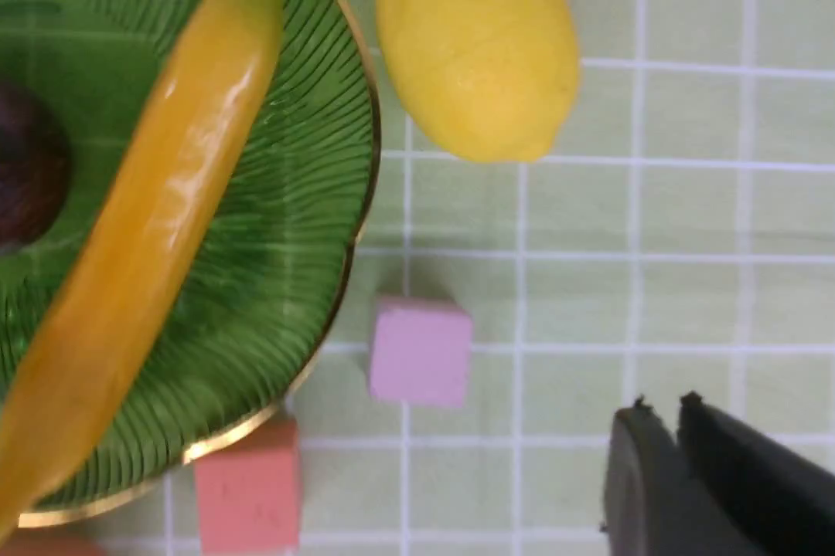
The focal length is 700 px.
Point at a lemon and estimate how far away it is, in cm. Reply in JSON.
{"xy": [480, 55], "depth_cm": 24.7}
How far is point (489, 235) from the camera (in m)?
0.302
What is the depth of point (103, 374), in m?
0.240
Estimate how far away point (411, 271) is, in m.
0.299
